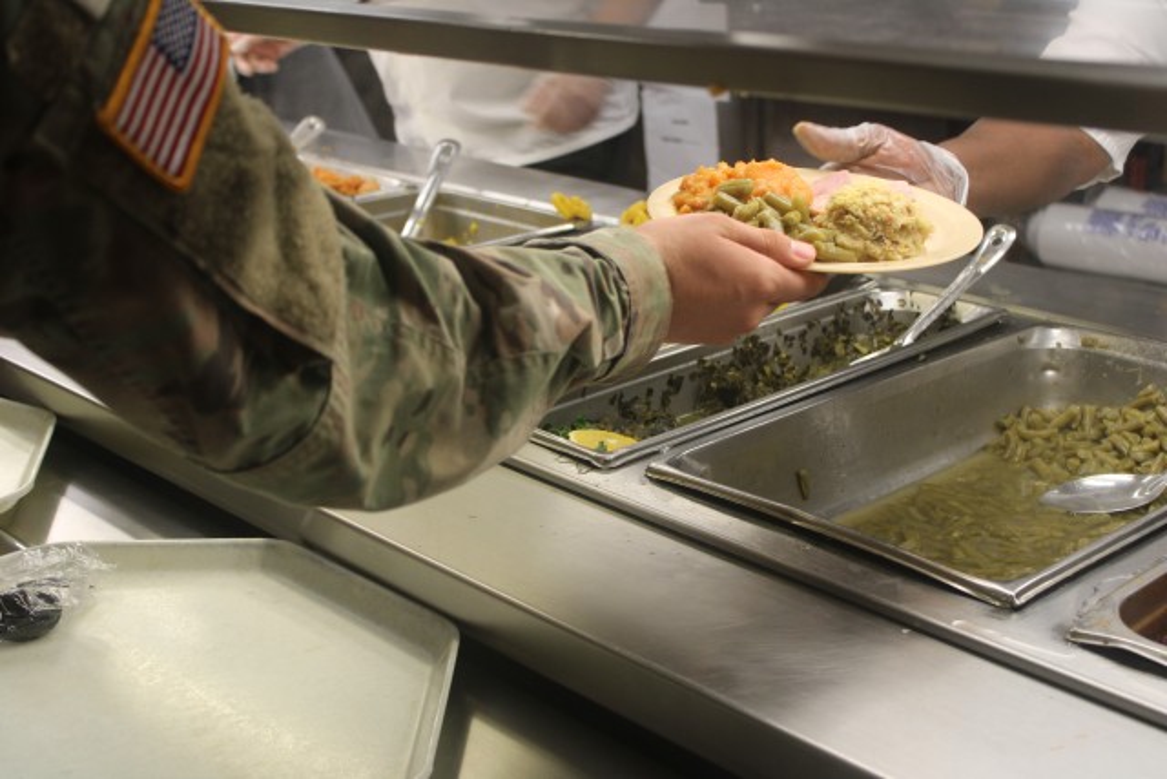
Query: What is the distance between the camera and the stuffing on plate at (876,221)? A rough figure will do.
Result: 1.5 meters
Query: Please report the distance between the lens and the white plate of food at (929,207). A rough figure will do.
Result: 1.6 meters
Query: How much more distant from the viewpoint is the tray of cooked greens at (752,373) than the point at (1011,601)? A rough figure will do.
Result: 0.4 meters
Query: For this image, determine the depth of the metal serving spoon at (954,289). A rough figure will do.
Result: 1.8 meters
